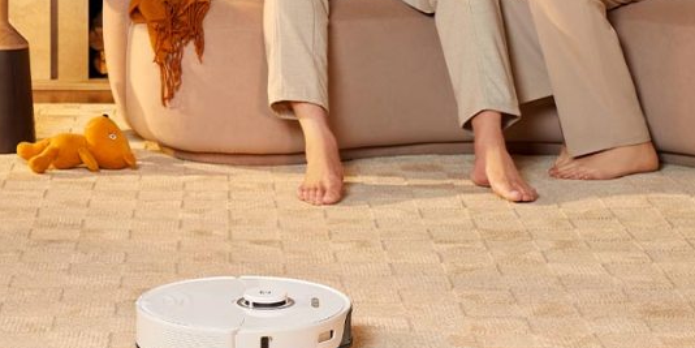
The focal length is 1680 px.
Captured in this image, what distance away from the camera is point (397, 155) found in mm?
4103

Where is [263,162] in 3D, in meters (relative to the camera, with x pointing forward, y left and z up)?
(3.98, 0.20, 0.03)

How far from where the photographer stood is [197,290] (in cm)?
257

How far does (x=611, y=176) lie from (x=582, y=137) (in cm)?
11

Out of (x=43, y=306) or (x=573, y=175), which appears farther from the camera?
(x=573, y=175)

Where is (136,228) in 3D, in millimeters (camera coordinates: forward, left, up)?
(3300, 416, -108)

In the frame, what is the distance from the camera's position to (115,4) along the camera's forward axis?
4.05 metres

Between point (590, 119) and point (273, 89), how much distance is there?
737 millimetres

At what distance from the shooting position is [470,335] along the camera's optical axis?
262cm

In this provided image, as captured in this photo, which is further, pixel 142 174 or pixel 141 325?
pixel 142 174

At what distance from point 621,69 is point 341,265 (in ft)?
3.84

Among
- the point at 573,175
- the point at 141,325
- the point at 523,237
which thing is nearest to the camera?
the point at 141,325

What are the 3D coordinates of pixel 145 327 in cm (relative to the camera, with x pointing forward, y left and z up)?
(244, 29, -22)

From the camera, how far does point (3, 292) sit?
9.20 ft

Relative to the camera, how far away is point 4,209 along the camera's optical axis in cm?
345

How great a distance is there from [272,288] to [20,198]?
119 cm

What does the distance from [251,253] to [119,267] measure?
0.87 feet

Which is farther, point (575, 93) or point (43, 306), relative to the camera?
point (575, 93)

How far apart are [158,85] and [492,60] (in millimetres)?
789

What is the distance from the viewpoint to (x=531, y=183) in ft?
12.6

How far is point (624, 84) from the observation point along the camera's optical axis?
12.9 feet

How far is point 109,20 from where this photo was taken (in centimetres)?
406

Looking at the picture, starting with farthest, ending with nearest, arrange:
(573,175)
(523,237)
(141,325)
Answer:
(573,175), (523,237), (141,325)
